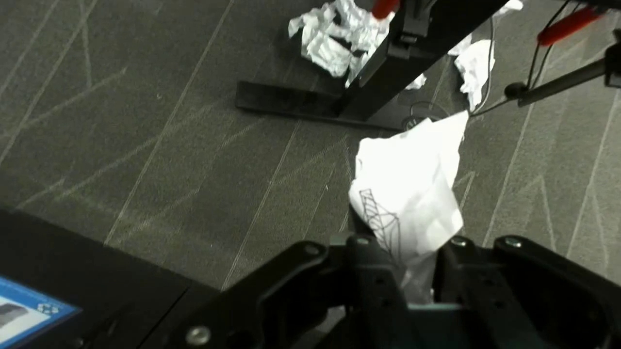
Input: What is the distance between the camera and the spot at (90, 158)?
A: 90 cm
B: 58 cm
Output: A
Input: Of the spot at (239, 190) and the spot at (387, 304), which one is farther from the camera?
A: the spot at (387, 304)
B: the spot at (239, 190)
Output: B
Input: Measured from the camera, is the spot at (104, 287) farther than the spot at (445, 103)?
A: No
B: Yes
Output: A
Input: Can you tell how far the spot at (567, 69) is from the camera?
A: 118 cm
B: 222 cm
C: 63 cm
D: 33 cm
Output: A
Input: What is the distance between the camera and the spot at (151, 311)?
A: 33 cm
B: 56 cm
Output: B
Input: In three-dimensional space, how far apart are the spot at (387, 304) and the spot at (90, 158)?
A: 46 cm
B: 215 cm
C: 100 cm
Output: C
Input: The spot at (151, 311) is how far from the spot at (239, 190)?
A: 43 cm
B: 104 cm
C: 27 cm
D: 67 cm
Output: A
